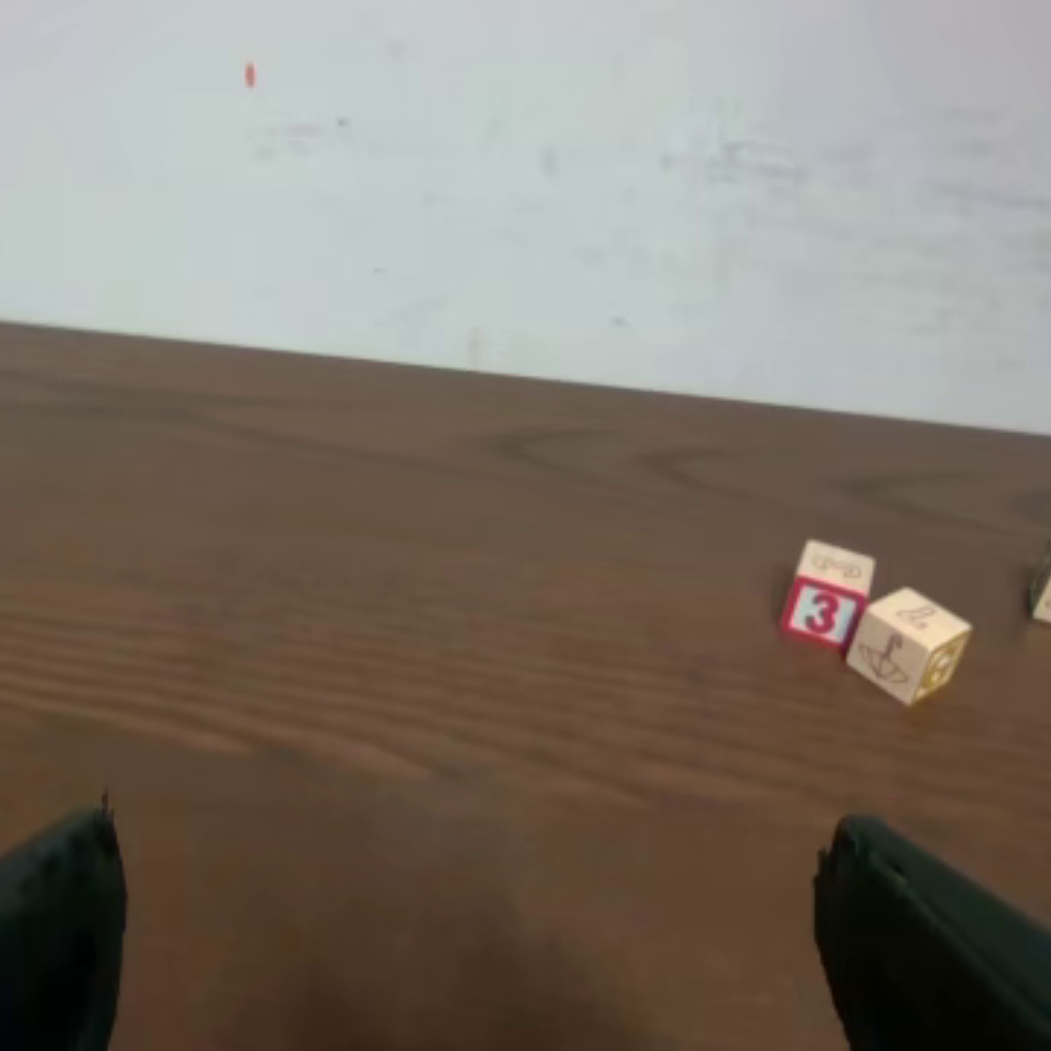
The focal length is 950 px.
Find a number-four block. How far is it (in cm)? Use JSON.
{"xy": [827, 599], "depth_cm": 38.8}
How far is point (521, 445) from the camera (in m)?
0.538
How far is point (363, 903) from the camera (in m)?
0.279
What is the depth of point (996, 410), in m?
0.592
